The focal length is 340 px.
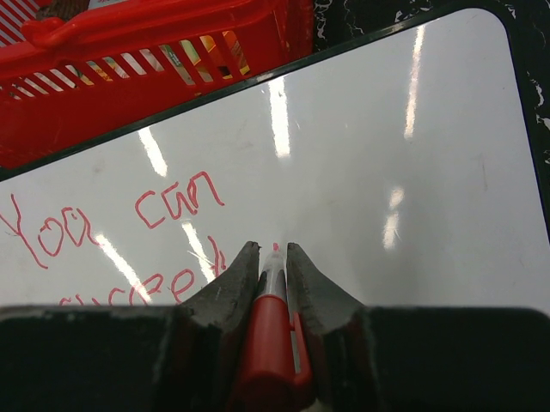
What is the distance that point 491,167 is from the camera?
0.189 meters

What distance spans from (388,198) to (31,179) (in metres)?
0.242

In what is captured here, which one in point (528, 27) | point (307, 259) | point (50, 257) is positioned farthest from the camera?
point (528, 27)

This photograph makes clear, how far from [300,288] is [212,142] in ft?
0.466

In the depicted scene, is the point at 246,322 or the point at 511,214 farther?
the point at 511,214

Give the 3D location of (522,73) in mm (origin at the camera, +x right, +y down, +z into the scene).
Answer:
(132, -74, 180)

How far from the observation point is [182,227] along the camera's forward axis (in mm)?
227

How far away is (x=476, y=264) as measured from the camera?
200mm

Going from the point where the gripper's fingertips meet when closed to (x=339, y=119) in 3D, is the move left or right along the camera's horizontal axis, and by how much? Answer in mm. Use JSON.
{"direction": "right", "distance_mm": 37}

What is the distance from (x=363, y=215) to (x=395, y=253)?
31 millimetres

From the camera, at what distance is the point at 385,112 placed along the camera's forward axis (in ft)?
0.631

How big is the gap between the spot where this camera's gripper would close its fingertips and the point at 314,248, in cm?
7.0

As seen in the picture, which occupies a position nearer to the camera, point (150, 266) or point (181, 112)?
point (181, 112)

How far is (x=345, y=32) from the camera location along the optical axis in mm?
460

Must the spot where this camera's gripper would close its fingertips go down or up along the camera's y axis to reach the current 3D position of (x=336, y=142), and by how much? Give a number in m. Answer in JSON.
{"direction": "up", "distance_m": 0.059}

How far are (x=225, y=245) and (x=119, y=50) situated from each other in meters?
0.142

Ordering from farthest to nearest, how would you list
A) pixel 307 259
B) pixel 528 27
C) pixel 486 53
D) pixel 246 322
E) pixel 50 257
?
pixel 528 27
pixel 50 257
pixel 486 53
pixel 307 259
pixel 246 322

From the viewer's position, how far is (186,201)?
0.729 feet

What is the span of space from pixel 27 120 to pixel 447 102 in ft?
1.166

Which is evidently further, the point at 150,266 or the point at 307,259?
the point at 150,266

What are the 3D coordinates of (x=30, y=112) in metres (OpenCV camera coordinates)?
(-0.224, -0.088, 0.301)

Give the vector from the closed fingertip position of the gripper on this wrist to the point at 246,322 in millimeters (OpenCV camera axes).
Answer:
(-6, 7, -70)

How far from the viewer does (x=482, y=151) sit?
0.188 m

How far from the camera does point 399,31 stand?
7.29 inches

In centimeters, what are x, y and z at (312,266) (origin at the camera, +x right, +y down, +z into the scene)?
(1.1, 1.9, 11.4)

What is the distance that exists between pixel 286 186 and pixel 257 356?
14.7 cm

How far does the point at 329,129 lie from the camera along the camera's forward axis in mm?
199
